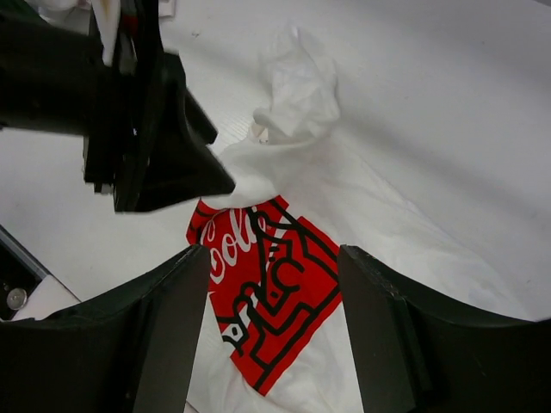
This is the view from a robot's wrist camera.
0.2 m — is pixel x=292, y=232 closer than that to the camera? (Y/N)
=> N.
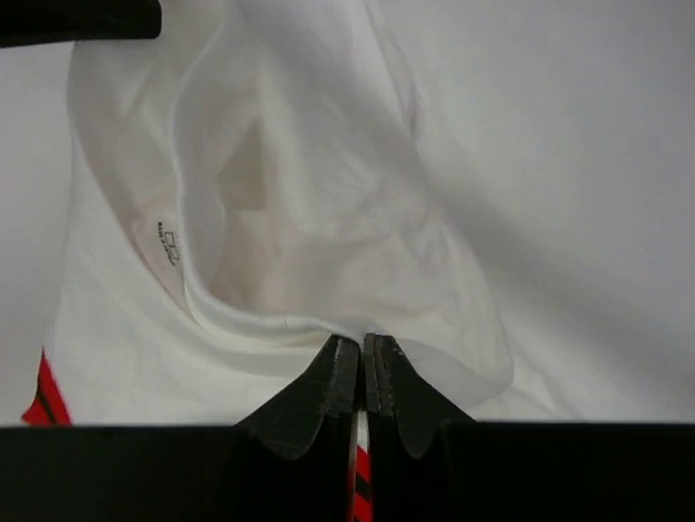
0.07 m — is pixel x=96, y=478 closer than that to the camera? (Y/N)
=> Y.
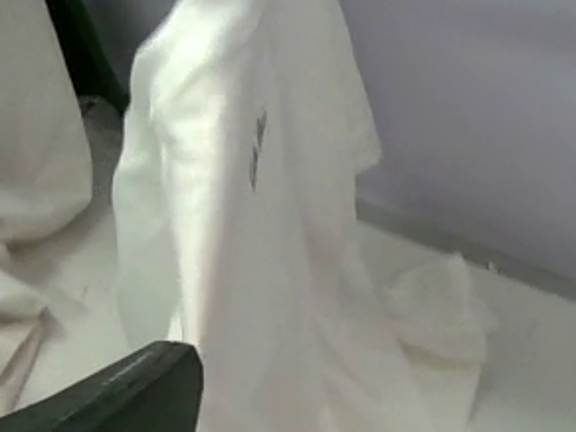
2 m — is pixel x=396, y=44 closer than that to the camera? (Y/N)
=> Y.
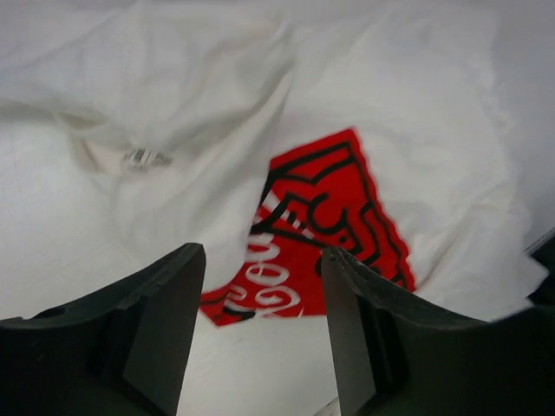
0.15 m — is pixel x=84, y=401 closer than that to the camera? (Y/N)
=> Y.
